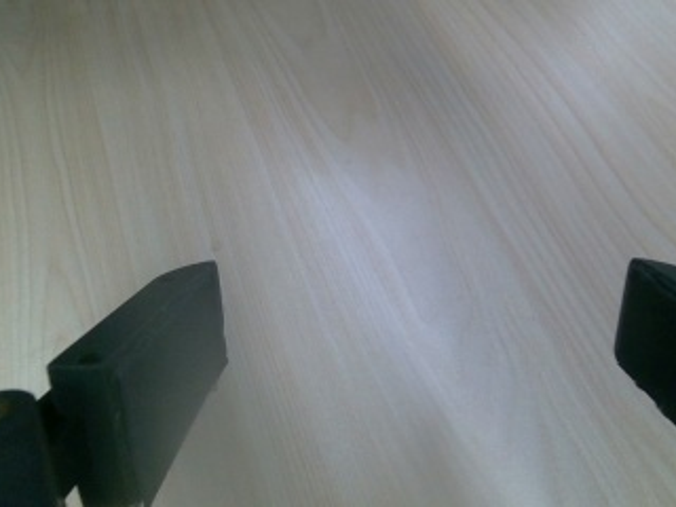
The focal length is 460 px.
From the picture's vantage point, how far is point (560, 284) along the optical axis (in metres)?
0.213

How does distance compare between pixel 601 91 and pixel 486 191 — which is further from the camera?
pixel 601 91

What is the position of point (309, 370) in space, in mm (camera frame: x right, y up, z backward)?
(-12, -52, -207)

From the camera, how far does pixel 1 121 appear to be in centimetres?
28.3

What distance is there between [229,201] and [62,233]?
86mm

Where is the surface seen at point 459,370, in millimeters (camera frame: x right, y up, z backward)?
(54, -52, -201)

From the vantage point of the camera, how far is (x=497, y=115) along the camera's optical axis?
0.259m

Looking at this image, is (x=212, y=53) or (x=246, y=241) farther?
(x=212, y=53)

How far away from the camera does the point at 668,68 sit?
0.868ft

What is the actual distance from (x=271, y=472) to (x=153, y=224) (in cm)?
13.6

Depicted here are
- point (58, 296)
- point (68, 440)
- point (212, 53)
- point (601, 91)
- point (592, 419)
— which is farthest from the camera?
point (212, 53)

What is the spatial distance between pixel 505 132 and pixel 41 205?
0.839 feet

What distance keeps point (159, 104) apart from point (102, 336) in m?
0.242

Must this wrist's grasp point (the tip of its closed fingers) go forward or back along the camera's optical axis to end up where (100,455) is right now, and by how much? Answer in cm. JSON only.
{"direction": "back", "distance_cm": 4.5}

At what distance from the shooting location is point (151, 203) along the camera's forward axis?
0.251 meters

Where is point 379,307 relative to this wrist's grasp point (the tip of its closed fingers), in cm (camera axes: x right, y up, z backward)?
(0.1, -1.7, -10.5)

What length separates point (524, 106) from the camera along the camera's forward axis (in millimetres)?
260

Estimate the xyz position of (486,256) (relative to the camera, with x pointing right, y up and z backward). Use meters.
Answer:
(0.074, -0.002, -0.222)

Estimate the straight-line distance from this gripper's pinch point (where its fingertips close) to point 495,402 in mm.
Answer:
112

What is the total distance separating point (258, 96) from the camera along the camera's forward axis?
0.910 feet

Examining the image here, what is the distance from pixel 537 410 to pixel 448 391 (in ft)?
0.127

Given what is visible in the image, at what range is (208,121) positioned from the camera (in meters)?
0.272

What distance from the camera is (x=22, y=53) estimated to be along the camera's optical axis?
307 mm

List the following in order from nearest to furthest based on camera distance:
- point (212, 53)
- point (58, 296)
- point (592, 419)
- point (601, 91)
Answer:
point (592, 419) < point (58, 296) < point (601, 91) < point (212, 53)

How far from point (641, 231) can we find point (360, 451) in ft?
0.578

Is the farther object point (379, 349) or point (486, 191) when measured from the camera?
point (486, 191)

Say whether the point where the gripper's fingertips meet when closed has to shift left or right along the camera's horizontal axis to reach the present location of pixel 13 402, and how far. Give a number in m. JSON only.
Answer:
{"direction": "left", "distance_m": 0.060}
